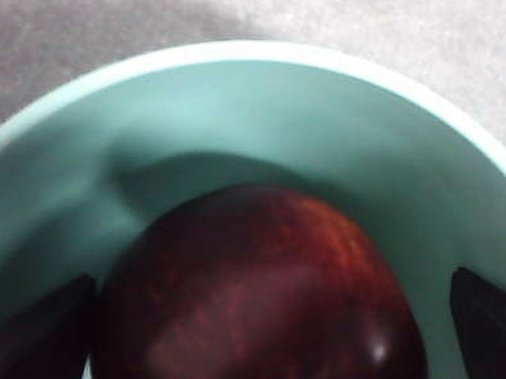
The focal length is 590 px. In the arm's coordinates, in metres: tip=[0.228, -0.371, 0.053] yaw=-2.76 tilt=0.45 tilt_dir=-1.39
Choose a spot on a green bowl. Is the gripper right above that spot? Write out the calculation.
Green bowl: pixel (242, 114)
Spot straight below the gripper: (281, 288)
Error right in the image ≈ -0.008 m
Error up in the image ≈ 0.037 m
Image right, in the arm's axes = (cos(yaw), sin(yaw)) = (cos(-2.76), sin(-2.76)) = (-0.928, -0.372)
Image up, in the arm's axes = (-sin(yaw), cos(yaw)) = (0.372, -0.928)
Move = error right × image right + error up × image up = -0.008 × (-0.928, -0.372) + 0.037 × (0.372, -0.928) = (0.021, -0.031) m
Target = tip + move = (0.228, -0.371) + (0.021, -0.031) = (0.249, -0.402) m
Distance to move = √(0.021² + (-0.031)²) = 0.037 m
Lined up (within 0.02 m)? 0.037 ≥ 0.02, so no
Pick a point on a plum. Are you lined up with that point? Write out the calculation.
Plum: pixel (260, 320)
Spot straight below the gripper: (281, 288)
Error right in the image ≈ -0.006 m
Error up in the image ≈ -0.001 m
Image right, in the arm's axes = (cos(yaw), sin(yaw)) = (cos(-2.76), sin(-2.76)) = (-0.928, -0.372)
Image up, in the arm's axes = (-sin(yaw), cos(yaw)) = (0.372, -0.928)
Move = error right × image right + error up × image up = -0.006 × (-0.928, -0.372) + (-0.001) × (0.372, -0.928) = (0.005, 0.003) m
Target = tip + move = (0.228, -0.371) + (0.005, 0.003) = (0.233, -0.368) m
Distance to move = √(0.005² + 0.003²) = 0.006 m
Lined up (within 0.02 m)? 0.006 < 0.02, so yes
